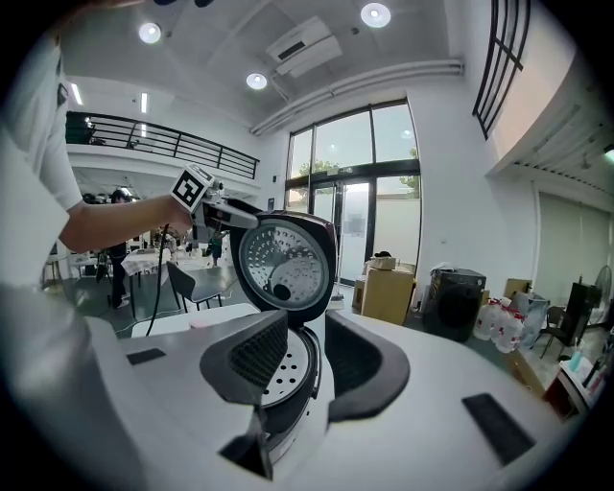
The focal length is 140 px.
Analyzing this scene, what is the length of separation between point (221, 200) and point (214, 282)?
3.457 m

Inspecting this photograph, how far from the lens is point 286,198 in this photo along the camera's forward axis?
4271mm

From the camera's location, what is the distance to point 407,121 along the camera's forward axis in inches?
88.12

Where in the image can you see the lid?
[283, 259]

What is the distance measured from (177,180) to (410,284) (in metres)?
1.990

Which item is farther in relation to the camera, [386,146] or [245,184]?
[245,184]

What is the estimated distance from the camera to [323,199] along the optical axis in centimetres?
352.4

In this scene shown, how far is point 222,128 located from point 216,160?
1.126m

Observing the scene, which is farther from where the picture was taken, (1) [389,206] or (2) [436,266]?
(1) [389,206]

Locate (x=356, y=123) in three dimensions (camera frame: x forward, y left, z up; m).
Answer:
(2.937, -1.211, 2.954)

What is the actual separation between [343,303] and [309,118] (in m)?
4.799

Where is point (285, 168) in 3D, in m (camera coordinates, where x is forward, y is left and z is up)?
(4.155, 0.687, 2.245)

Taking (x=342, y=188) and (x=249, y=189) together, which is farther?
(x=249, y=189)

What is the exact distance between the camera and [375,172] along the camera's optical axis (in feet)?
8.962

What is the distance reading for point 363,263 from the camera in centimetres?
298.4

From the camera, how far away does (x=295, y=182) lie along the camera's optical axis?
399.9cm

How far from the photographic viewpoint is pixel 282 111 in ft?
11.021

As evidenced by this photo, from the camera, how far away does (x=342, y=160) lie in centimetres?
320.6
